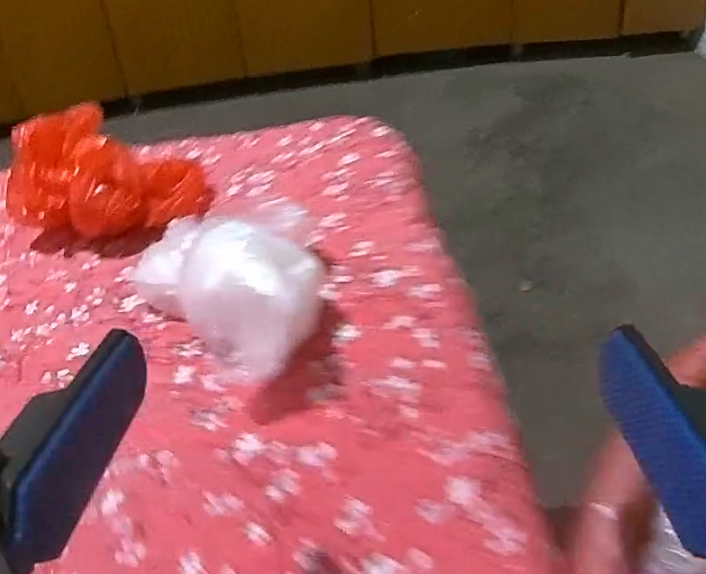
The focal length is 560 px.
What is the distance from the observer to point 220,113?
58.62 inches

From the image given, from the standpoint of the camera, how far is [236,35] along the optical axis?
1.402m

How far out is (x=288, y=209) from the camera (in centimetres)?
26.0

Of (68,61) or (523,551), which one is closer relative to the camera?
(523,551)

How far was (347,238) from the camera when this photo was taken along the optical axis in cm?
29.2

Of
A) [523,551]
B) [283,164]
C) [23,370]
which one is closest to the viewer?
[523,551]

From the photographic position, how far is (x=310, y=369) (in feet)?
0.770

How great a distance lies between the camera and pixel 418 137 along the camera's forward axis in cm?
129.4

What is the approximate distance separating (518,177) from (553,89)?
1.498 feet

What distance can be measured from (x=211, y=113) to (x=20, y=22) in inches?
26.31

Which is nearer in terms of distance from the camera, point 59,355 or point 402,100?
point 59,355

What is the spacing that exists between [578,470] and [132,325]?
643 mm

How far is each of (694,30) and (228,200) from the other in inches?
73.76

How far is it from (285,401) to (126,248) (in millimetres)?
147

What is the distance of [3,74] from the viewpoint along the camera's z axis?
4.516 ft

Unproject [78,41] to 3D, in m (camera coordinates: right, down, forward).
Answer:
(-0.810, -0.674, 1.346)

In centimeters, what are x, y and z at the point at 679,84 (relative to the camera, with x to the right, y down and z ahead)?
(99.9, -57.7, 138.8)

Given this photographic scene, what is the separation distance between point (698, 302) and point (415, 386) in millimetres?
849

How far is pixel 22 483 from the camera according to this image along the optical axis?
67 mm

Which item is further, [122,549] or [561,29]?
[561,29]

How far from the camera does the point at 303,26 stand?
140.4 cm

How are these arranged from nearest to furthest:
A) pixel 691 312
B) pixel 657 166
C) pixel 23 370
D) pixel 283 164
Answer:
pixel 23 370 < pixel 283 164 < pixel 691 312 < pixel 657 166

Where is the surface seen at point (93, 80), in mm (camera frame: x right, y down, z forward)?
(-790, -584, 1443)
